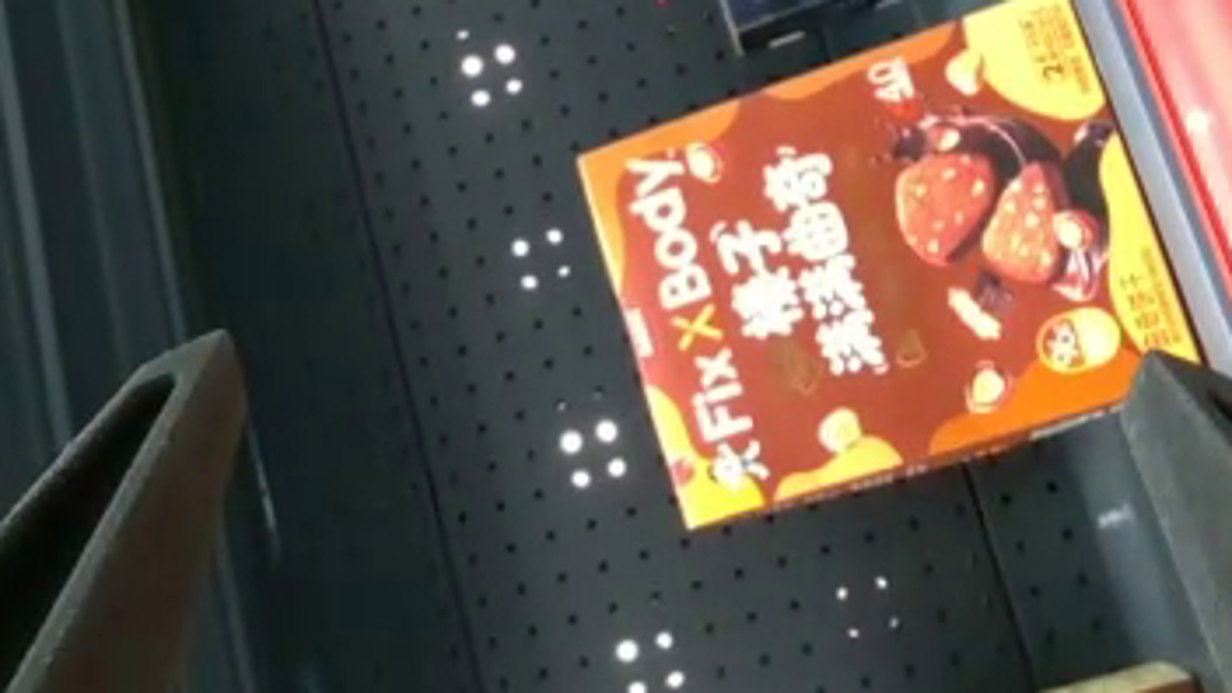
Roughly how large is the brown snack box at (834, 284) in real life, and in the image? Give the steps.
Physical size ≈ 17.2 cm
Opposite edges: (634, 357), (1140, 173)
Size in the image = √((1140 − 634)² + (357 − 173)²) = 538 px
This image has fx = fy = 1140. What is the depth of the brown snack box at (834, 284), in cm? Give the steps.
Depth = focal length × physical size ÷ size in the image = 1140 × 17.2 ÷ 538 = 36.4 cm
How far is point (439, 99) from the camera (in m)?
0.65
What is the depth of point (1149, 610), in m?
0.50
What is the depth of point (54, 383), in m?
0.55
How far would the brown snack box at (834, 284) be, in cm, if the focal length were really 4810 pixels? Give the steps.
Depth = focal length × physical size ÷ size in the image = 4810 × 17.2 ÷ 538 = 153.8 cm
